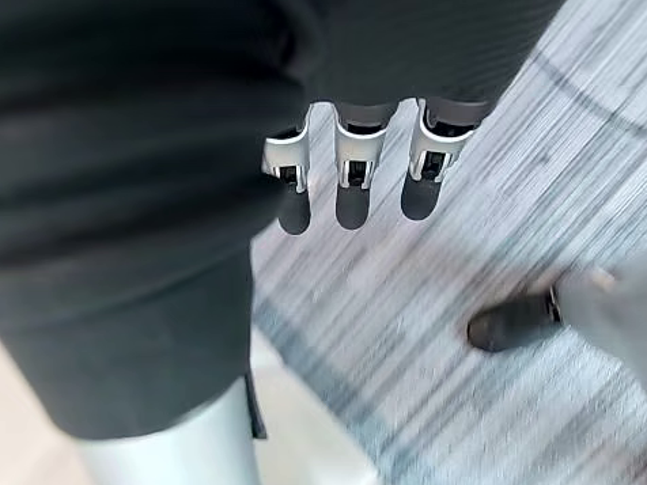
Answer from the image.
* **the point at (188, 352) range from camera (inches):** 2.6
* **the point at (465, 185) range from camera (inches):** 22.6
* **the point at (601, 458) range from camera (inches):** 19.5
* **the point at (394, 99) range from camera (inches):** 3.3
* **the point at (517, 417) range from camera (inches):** 20.7
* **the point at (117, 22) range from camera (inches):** 1.7
